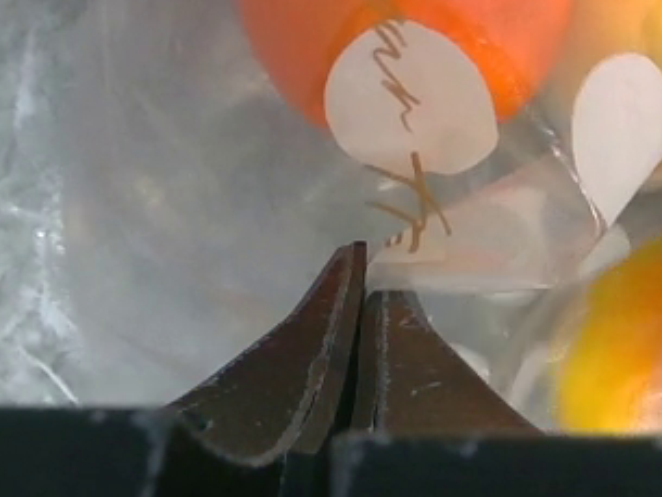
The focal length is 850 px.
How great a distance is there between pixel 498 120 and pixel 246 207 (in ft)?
0.298

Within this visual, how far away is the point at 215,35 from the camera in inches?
8.24

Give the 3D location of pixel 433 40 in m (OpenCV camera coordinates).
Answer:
(0.019, -0.039, 0.155)

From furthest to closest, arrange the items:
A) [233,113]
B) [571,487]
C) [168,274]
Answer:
[168,274], [233,113], [571,487]

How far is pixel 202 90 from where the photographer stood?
0.216 m

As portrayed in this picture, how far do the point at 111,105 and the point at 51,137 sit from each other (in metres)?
0.017

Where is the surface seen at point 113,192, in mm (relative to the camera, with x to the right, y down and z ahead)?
(-57, -15, 229)

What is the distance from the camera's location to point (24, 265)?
23.3 centimetres

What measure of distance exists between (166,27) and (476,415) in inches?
6.15

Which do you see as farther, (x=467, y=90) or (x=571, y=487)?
(x=467, y=90)

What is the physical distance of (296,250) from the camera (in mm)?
236

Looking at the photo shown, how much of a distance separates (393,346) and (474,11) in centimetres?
7.9

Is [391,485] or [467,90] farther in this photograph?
[467,90]

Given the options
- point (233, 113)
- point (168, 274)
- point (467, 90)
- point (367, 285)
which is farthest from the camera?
point (168, 274)

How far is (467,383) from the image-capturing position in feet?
0.296

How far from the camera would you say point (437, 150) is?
16.1cm

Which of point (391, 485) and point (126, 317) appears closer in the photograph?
point (391, 485)

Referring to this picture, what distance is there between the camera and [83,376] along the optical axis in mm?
253

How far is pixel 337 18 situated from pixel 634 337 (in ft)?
0.462

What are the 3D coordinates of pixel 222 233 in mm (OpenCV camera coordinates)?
(-29, -5, 236)

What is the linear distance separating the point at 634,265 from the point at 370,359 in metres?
0.178

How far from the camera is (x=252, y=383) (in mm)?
90

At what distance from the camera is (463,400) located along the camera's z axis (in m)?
0.085
